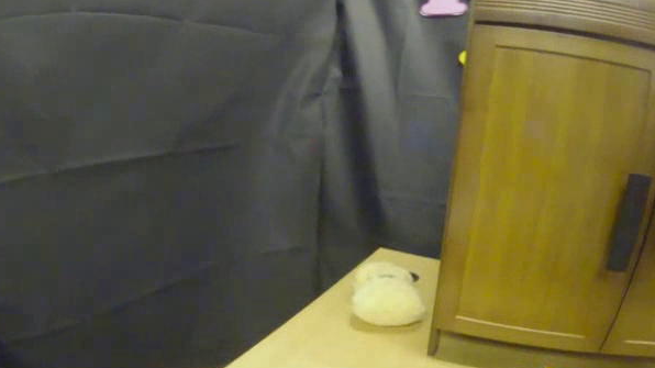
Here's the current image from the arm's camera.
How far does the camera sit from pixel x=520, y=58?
About 38.5 centimeters from the camera.
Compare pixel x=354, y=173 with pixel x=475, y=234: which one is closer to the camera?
Pixel x=475, y=234 sits closer.
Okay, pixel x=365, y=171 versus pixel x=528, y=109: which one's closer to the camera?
Looks like pixel x=528, y=109.
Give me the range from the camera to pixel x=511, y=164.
Pixel x=511, y=164 sits about 42.1 centimeters away.
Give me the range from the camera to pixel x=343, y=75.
141.7 centimeters, roughly.
